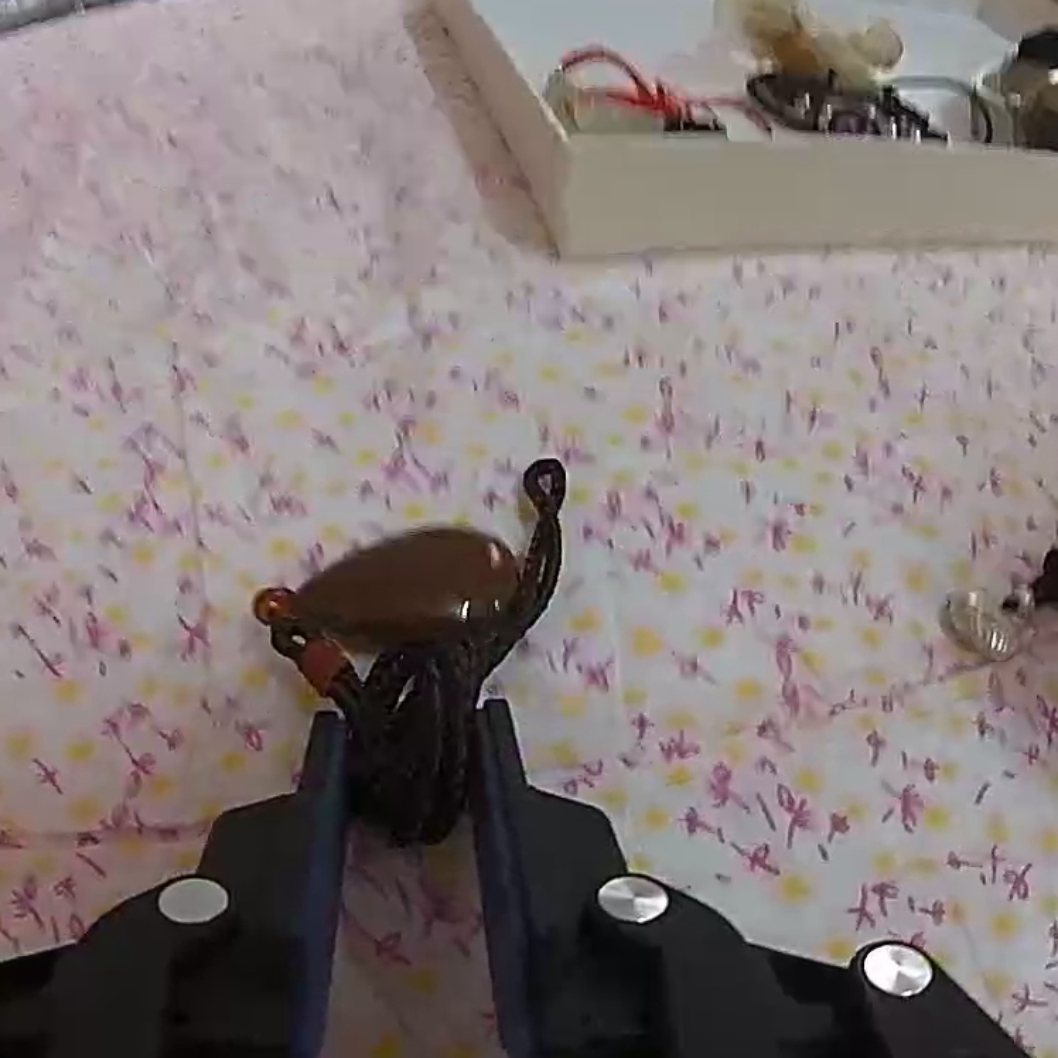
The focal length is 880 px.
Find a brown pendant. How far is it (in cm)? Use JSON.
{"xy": [430, 582], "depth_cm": 14.5}
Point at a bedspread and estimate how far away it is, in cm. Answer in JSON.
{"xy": [147, 307], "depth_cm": 21.5}
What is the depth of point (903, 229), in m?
0.208
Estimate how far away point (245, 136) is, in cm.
27.5
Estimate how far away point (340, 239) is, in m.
0.227
